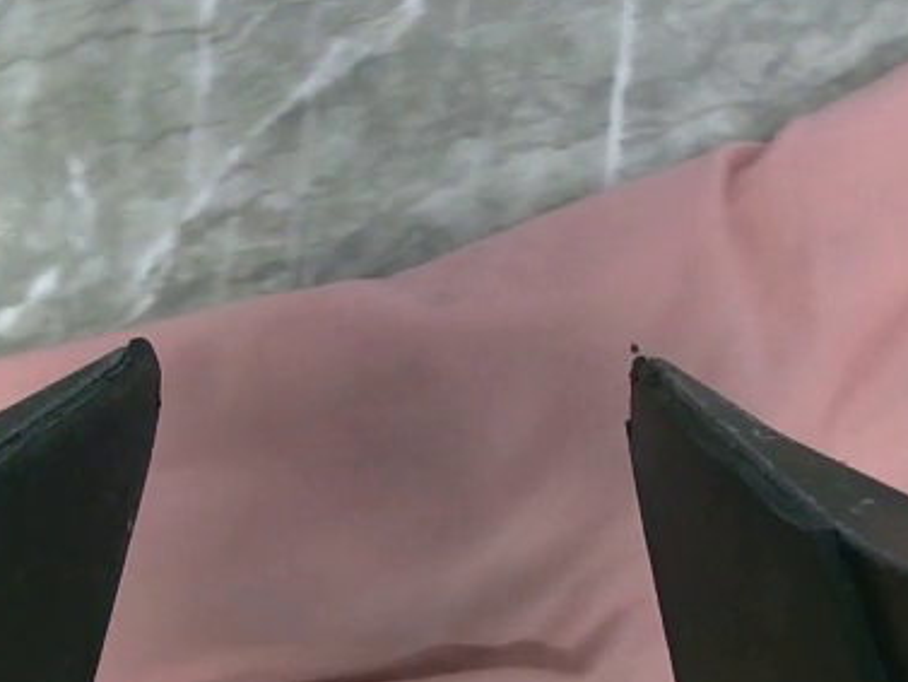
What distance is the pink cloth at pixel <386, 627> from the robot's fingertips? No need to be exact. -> Estimated at 10cm.
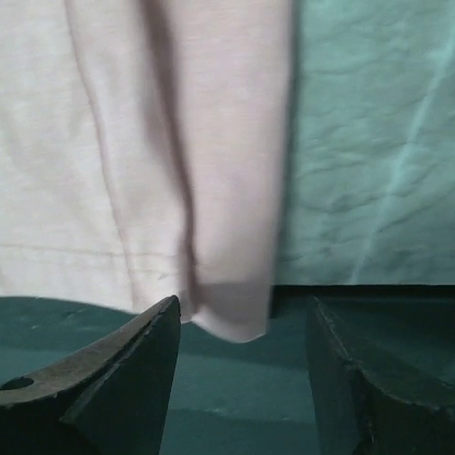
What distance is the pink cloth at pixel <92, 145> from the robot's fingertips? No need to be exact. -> Estimated at 8cm.
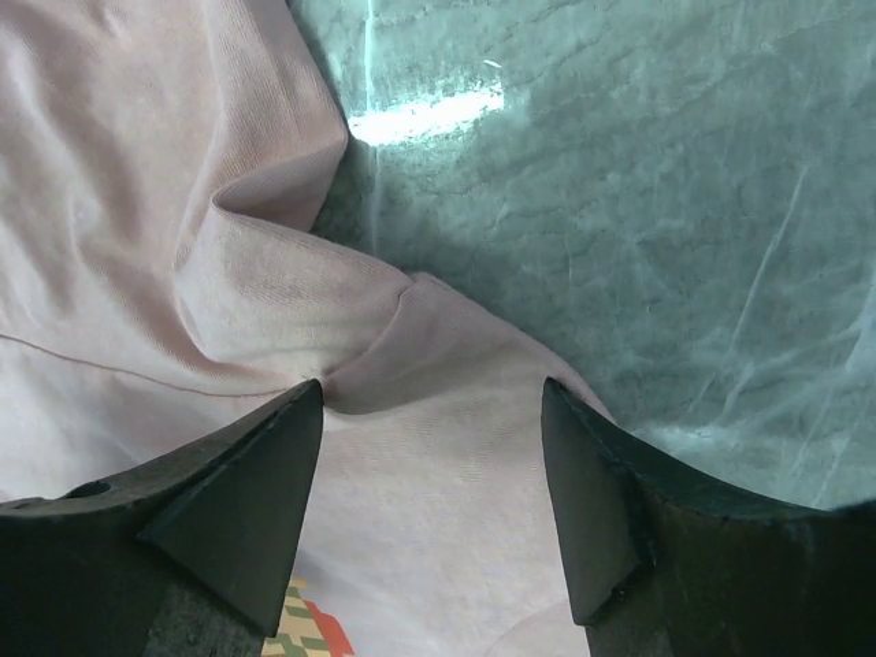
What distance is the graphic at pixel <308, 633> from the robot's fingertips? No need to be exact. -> Estimated at 17cm.
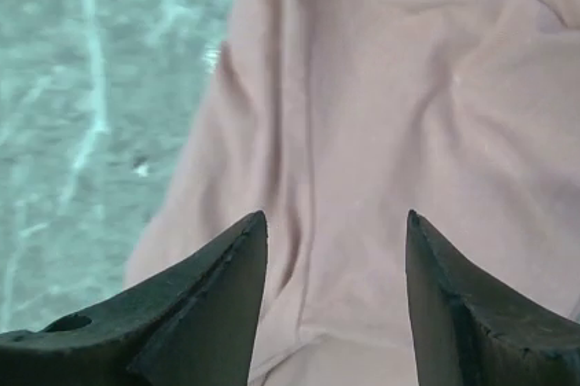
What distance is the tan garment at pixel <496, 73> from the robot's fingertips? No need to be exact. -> Estimated at 13cm.
